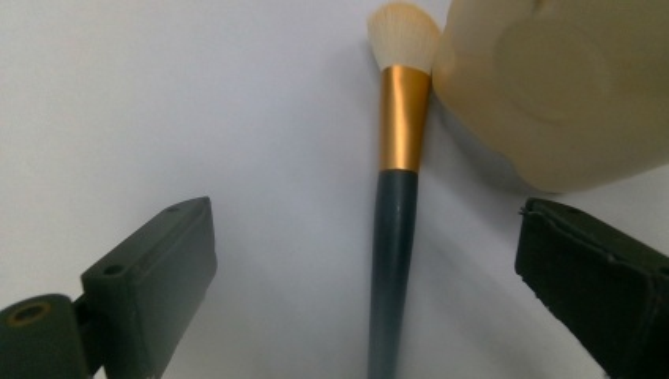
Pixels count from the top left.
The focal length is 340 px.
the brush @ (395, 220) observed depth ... 14cm
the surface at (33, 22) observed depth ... 20cm
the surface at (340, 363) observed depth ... 14cm
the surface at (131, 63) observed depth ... 18cm
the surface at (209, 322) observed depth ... 15cm
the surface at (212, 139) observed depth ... 17cm
